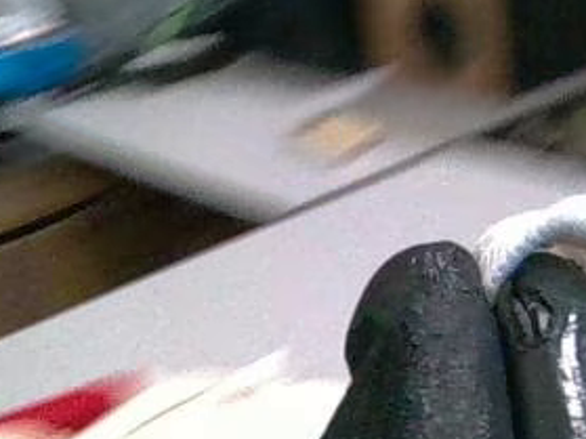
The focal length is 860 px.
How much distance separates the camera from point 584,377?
65 mm

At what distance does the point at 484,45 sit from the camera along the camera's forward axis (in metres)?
0.911

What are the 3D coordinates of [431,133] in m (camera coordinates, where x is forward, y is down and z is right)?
(0.935, -0.094, 0.154)

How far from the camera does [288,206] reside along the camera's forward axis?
827mm

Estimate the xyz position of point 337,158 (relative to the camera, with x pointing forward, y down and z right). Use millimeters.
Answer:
(897, -63, 48)

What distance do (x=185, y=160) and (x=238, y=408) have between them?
0.574m

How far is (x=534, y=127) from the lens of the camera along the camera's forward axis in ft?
3.081

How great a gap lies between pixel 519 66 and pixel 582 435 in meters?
0.897

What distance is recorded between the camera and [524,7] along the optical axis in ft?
2.919

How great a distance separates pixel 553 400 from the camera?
0.064 metres

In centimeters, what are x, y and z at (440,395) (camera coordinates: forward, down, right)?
(6.5, 1.4, 1.1)

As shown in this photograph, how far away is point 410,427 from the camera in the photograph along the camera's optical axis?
0.062m

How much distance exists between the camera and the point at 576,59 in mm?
943

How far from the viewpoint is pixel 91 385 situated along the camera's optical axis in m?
0.554
